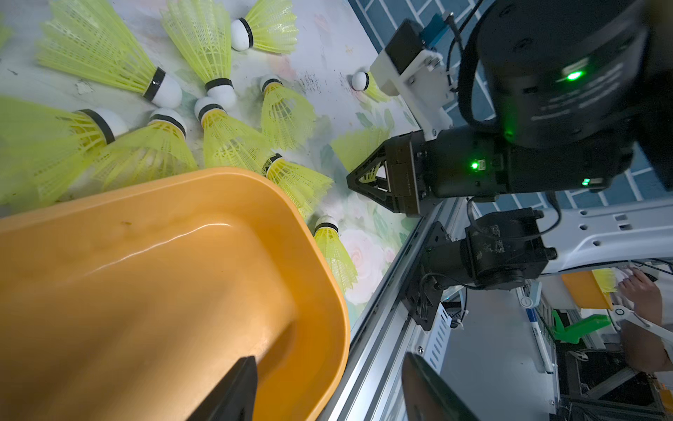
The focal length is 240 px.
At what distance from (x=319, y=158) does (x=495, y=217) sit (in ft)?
0.776

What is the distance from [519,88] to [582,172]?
80 mm

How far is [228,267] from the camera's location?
0.201 meters

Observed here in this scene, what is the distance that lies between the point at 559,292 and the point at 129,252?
3.132 feet

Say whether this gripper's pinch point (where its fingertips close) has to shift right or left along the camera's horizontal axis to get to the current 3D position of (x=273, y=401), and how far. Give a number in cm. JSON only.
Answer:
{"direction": "left", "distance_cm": 4.1}

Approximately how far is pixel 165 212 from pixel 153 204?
0.051ft

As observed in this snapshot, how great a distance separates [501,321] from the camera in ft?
1.696

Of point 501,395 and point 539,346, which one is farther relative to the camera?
point 539,346

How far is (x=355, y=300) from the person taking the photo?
0.930ft

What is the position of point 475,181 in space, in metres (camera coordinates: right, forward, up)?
(0.114, 0.183, 0.032)

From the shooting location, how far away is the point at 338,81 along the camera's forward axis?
1.281 feet

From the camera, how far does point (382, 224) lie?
0.356 metres

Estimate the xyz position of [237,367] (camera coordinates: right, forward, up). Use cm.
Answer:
(-3.3, 8.5, -4.8)

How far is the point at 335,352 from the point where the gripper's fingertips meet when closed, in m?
0.093

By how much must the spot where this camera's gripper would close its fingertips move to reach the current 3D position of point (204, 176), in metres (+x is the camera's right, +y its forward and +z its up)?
(-0.078, 0.053, 0.079)

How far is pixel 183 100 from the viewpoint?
0.221 metres

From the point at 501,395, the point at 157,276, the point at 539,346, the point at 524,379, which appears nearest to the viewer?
the point at 157,276

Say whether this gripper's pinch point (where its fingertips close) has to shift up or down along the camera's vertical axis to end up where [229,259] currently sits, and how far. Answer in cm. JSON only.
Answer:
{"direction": "up", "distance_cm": 2.3}

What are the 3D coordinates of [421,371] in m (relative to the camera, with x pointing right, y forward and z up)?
(0.031, 0.078, -0.045)

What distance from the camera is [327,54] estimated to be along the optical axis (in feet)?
1.289

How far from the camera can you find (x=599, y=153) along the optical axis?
13.3 cm

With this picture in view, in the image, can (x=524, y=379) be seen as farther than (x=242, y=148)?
Yes

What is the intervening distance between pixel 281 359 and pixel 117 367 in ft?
0.364

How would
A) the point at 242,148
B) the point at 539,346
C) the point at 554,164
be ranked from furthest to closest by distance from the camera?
the point at 539,346, the point at 242,148, the point at 554,164

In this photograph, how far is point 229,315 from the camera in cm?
19.2

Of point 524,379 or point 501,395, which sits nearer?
point 501,395

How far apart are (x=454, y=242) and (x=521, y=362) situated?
15.80 inches
